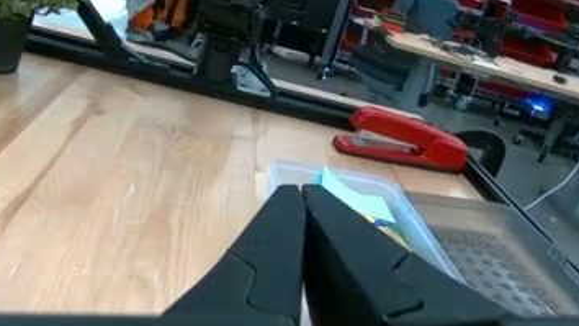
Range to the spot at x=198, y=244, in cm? 41.8 cm
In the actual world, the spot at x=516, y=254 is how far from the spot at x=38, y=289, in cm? 44.5 cm
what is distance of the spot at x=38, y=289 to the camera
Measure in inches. 12.7 in
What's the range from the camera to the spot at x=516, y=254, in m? 0.556 m
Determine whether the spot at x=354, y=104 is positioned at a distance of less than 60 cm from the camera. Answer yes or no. no
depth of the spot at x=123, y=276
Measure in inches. 14.1 in
